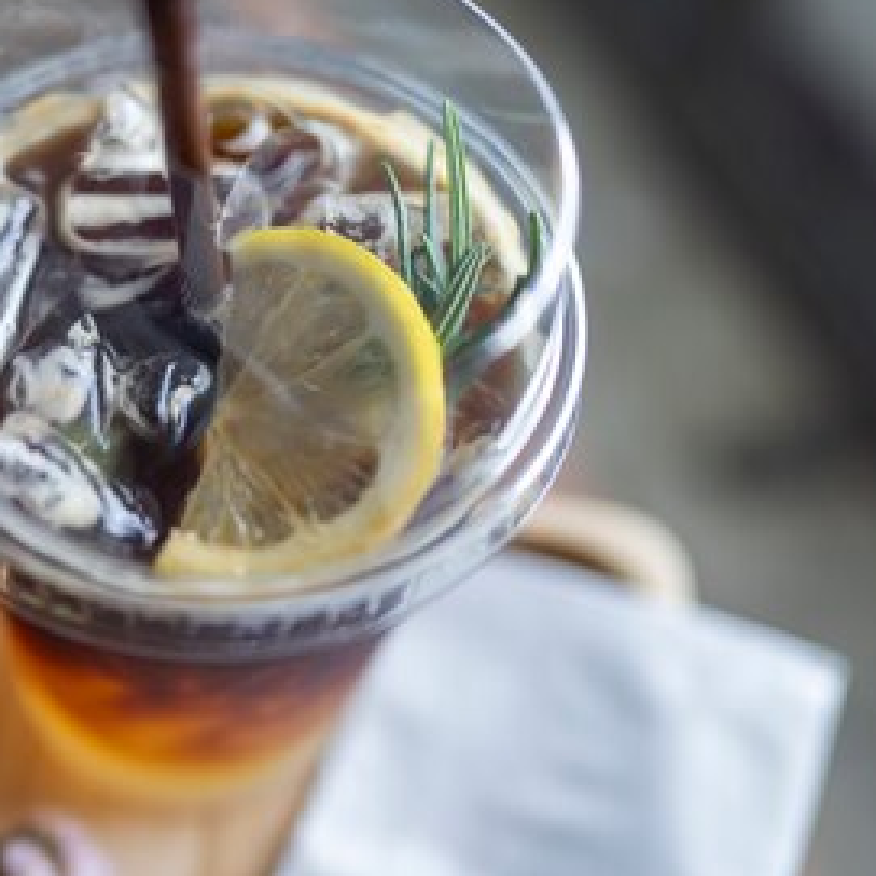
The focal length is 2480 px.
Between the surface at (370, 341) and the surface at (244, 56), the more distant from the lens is the surface at (244, 56).
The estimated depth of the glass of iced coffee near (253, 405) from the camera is 14 inches.
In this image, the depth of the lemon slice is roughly 14 inches.
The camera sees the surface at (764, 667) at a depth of 17 inches.
